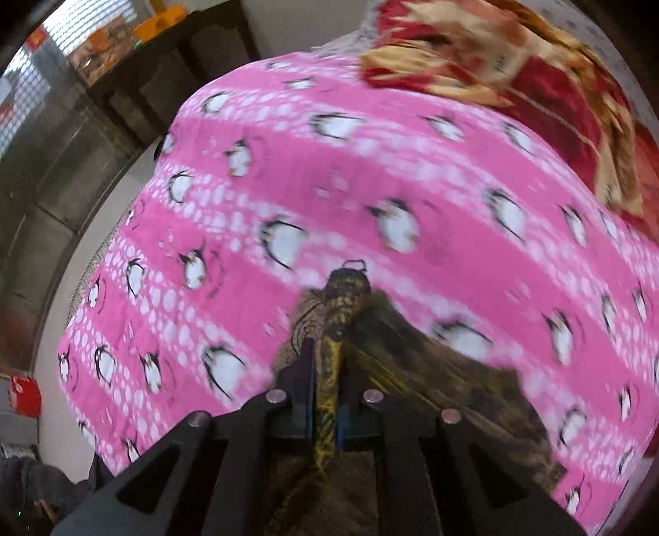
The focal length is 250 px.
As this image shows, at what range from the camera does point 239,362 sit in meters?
0.230

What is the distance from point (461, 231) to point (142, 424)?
0.406m

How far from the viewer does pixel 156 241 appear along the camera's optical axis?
0.931 ft

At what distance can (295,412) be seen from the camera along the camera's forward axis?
0.074 meters

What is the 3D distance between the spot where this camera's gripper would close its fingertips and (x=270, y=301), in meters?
0.121

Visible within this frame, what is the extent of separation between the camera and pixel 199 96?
0.910ft

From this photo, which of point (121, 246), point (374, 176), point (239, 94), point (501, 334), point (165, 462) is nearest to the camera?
point (165, 462)

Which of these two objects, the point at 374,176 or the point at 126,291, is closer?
the point at 374,176

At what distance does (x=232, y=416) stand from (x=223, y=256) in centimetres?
21.7

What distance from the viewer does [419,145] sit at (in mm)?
201

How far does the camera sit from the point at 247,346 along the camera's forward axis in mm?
233

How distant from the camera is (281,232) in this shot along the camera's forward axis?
23.9 cm

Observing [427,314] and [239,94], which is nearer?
[427,314]

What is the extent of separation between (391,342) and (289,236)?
0.441 ft

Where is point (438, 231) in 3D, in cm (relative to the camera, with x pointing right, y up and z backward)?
(9.6, 4.0, -18.4)

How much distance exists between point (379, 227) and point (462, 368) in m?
0.134

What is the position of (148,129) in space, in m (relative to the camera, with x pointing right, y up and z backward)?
(-1.357, 1.209, -1.392)

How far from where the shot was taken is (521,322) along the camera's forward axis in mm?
154

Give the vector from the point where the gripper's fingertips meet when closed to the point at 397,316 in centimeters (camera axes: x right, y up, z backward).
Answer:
(6.0, 0.9, -6.0)

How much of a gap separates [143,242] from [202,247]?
0.382 ft

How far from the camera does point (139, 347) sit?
252 mm

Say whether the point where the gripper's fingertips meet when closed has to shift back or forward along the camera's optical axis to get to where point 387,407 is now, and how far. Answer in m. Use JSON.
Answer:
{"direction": "back", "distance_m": 0.058}

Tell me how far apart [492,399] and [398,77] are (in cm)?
36.9

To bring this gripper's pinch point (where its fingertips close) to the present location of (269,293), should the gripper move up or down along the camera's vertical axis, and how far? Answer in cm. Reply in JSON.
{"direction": "up", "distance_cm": 2.5}

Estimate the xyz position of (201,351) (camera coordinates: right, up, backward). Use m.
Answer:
(-0.123, -0.074, -0.239)

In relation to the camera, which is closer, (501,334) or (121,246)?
(501,334)

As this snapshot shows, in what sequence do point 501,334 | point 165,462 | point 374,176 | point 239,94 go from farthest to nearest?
point 239,94
point 374,176
point 501,334
point 165,462
